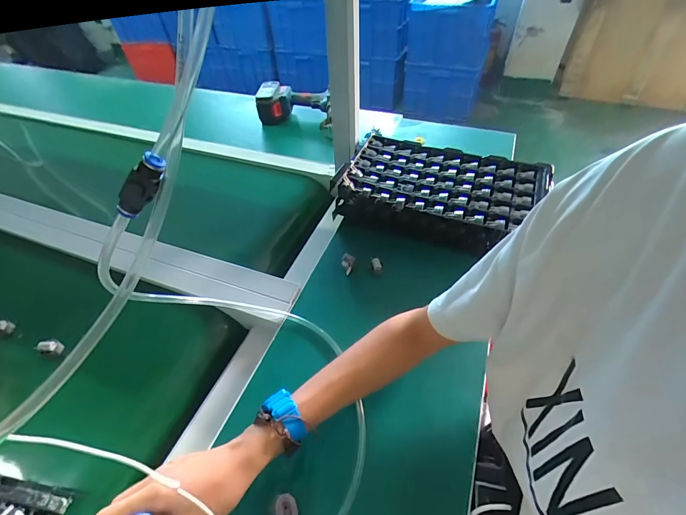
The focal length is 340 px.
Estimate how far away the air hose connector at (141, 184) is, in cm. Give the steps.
Edge pixels: (158, 155), (124, 216)
True span: about 4.8 cm
Span in pixels = sqrt((158 - 124)^2 + (216 - 155)^2) = 70 px
Depth = focal length * true span / span in pixels = 340 * 4.8 / 70 = 23.3 cm
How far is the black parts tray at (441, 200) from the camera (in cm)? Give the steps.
Edge pixels: (335, 175), (530, 211)
True span: about 36.7 cm
Span in pixels = sqrt((530 - 335)^2 + (211 - 175)^2) = 198 px
Depth = focal length * true span / span in pixels = 340 * 36.7 / 198 = 63.0 cm
